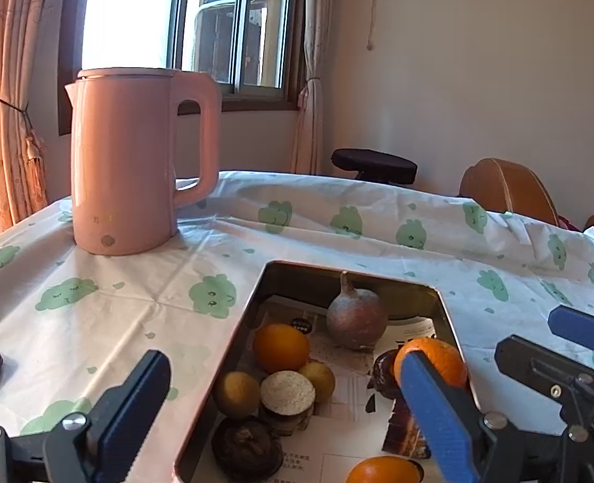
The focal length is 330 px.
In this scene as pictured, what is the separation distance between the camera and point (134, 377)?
0.278 feet

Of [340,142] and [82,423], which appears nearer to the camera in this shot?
[82,423]

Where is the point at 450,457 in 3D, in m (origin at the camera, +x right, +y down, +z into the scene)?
(0.042, 0.056, 0.065)

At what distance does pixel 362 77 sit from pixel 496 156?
1.220m

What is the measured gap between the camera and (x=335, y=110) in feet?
8.199

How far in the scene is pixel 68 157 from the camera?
2.788 ft

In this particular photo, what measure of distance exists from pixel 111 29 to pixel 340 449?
55.35 inches

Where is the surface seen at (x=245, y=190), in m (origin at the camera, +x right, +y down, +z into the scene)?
(-0.071, -0.071, 0.446)

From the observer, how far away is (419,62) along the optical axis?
212.2 cm

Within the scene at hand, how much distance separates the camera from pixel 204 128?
360 millimetres

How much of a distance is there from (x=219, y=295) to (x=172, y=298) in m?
0.044

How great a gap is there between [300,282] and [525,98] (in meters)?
2.636

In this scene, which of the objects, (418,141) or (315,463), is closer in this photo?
(315,463)

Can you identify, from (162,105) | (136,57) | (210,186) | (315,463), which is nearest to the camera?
(315,463)

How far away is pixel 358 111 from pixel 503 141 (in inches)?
46.86

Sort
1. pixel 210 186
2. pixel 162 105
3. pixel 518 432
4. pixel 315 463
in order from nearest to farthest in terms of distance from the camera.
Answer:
pixel 518 432 → pixel 315 463 → pixel 162 105 → pixel 210 186

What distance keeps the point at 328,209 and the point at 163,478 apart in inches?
14.74

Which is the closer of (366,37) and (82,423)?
(82,423)

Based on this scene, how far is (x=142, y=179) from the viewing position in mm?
330

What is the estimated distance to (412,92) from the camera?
87.95 inches

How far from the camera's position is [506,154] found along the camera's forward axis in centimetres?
209.7

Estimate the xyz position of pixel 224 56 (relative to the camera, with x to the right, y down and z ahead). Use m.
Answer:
(-0.400, -1.059, 1.610)

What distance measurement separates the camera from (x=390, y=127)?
7.884 ft
